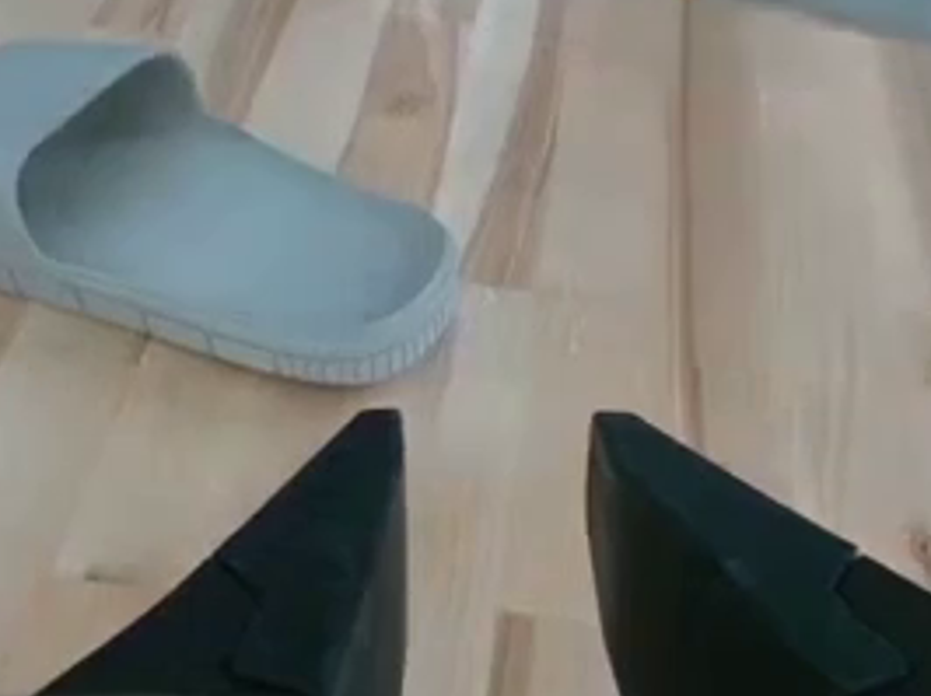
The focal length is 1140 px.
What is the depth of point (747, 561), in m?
0.073
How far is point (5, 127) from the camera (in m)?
0.377
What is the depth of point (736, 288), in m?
0.428
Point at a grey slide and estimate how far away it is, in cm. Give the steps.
Pixel: (36, 162)
Opposite edges: (97, 316), (177, 62)
Apparent size = sqrt((177 - 97)^2 + (316 - 62)^2) = 266 px
Actual size: about 10.0 cm
Depth = focal length * actual size / apparent size = 1140 * 10.0 / 266 = 42.9 cm
